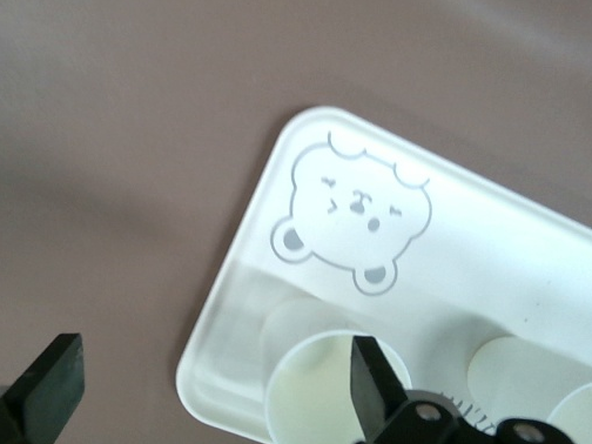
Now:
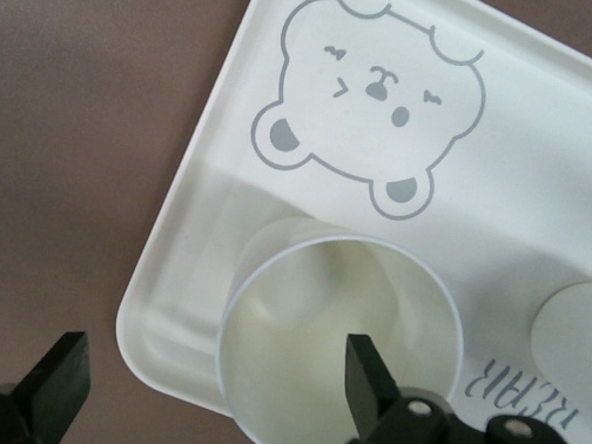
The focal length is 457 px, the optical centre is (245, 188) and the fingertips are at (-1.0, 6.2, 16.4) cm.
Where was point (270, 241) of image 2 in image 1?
[286, 314]
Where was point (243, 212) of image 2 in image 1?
[265, 294]
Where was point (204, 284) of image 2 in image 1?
[237, 345]
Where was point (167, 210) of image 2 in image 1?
[214, 296]
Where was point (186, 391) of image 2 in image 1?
[225, 423]
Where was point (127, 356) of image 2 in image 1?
[184, 400]
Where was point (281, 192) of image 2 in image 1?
[292, 279]
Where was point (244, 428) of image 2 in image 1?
out of view
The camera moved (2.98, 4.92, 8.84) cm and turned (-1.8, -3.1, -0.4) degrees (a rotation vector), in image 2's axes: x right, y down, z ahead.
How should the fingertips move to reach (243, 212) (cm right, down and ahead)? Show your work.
Match in image 1: (265, 294)
Lens distortion: small
Corrected for the turn = (265, 294) rotated by (1.8, 3.1, 0.4) degrees = (289, 280)
Parallax in y = 280 - 212 = 68 px
Pixels from centre = 280 - 188 = 92 px
Depth = (focal length · move down - pixels from centre · move ahead) / parallax = (457 · 4.92 - 92 · 8.84) / 68 = (2248.44 - 813.28) / 68 = 1435.16 / 68 = 21.1 cm
Right of the camera = (x - centre x) · depth / focal length = (243 - 245) · 21.1 / 457 = -0.1 cm
Down from the camera = (y - centre y) · depth / focal length = (212 - 188) · 21.1 / 457 = 1.1 cm
Offset = (right, down, depth) - fingertips = (-0.1, 1.1, 21.1) - (-1.0, 6.2, 16.4) = (0.9, -5.1, 4.7) cm
Between the fingers? no
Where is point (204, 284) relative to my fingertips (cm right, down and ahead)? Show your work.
Match in image 1: (237, 345)
Lens distortion: small
Corrected for the turn = (237, 345) rotated by (1.8, 3.1, 0.4) degrees = (261, 329)
Parallax in x = 261 - 204 = 57 px
Pixels from centre = 261 - 245 = 16 px
Depth = (focal length · move right - pixels from centre · move ahead) / parallax = (457 · 2.98 - 16 · 8.84) / 57 = (1361.86 - 141.44) / 57 = 1220.42 / 57 = 21.4 cm
Right of the camera = (x - centre x) · depth / focal length = (204 - 245) · 21.4 / 457 = -1.9 cm
Down from the camera = (y - centre y) · depth / focal length = (284 - 188) · 21.4 / 457 = 4.5 cm
Offset = (right, down, depth) - fingertips = (-1.9, 4.5, 21.4) - (-1.0, 6.2, 16.4) = (-0.9, -1.7, 5.0) cm
Between the fingers? no
